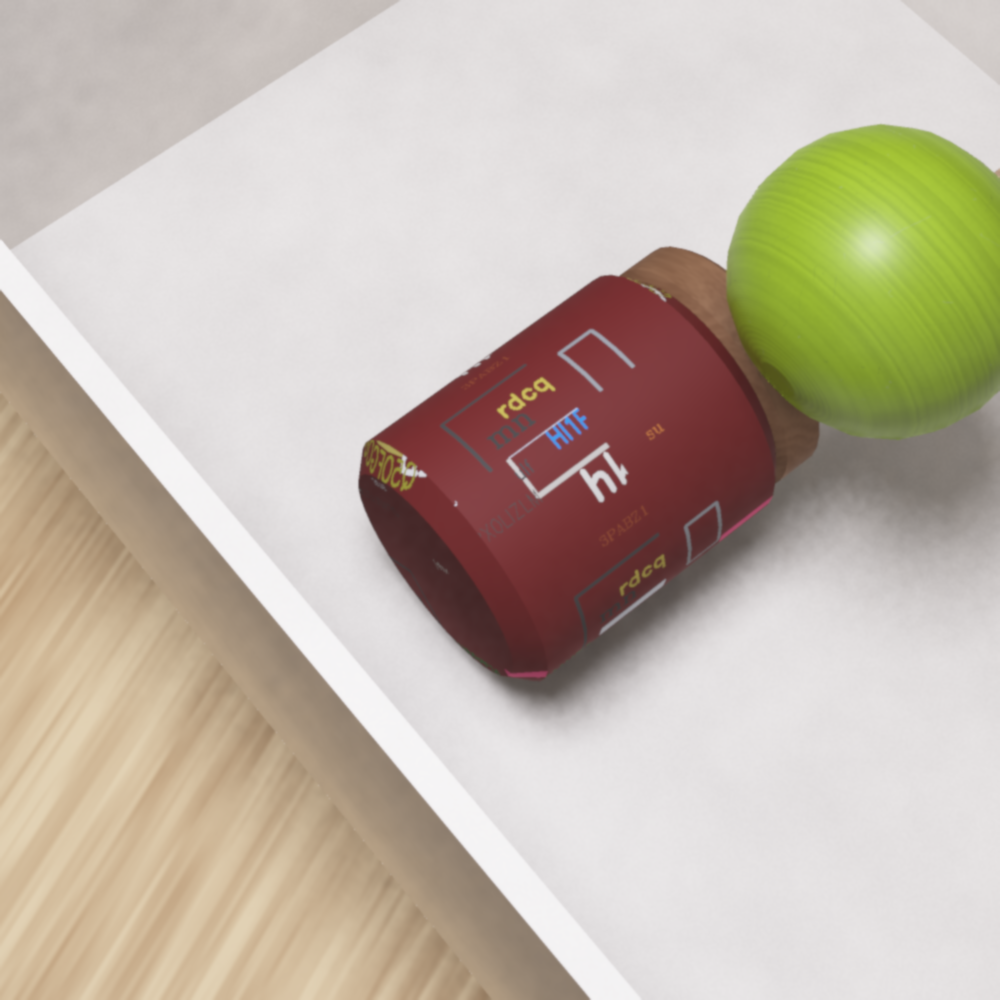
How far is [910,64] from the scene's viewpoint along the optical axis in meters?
0.592

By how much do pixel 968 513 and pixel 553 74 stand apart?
0.186 meters

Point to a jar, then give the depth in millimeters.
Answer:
[581, 464], 453 millimeters

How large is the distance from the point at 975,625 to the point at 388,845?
16.9cm

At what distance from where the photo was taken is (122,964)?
0.478 meters

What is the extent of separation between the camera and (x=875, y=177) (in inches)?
16.33

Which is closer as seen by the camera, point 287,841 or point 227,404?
point 287,841

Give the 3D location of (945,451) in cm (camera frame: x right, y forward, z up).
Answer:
(12.3, 53.4, 1.3)

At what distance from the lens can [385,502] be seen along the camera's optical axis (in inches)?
18.64

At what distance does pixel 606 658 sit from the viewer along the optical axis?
1.667 ft

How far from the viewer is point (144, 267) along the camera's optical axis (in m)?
0.563

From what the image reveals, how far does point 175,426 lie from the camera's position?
54.0 cm

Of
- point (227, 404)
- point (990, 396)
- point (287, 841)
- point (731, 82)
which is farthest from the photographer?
point (731, 82)

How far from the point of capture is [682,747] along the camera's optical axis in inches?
19.57

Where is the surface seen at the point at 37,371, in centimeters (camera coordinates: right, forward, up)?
(-10.9, 45.6, 3.0)

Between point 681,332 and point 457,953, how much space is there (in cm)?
16.1

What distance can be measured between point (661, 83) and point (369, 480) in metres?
0.188

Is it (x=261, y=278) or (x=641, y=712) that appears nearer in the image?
(x=641, y=712)
